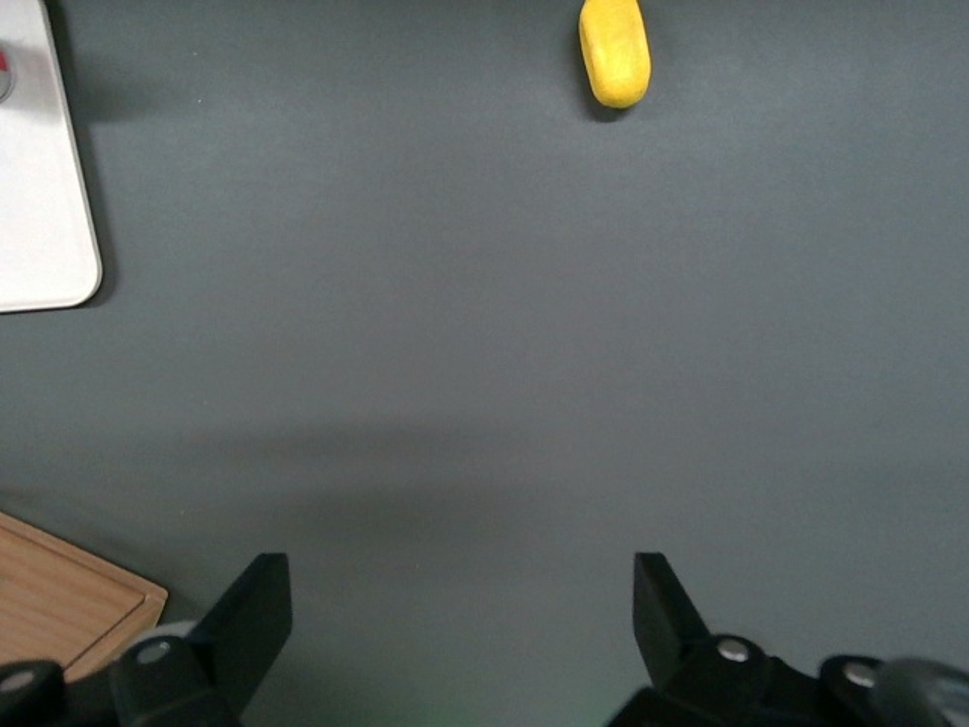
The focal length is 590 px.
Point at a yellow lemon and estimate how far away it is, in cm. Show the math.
Location: (610, 23)
Edge pixels: (583, 57), (647, 47)
Span in the image = √((647 − 583)² + (57 − 47)²) = 65 px
Physical span ≈ 4.5 cm
Depth = focal length × physical span ÷ span in the image = 590 × 4.5 ÷ 65 = 40.8 cm
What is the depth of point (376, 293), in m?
0.497
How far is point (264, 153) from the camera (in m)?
0.479
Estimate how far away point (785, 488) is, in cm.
52.0
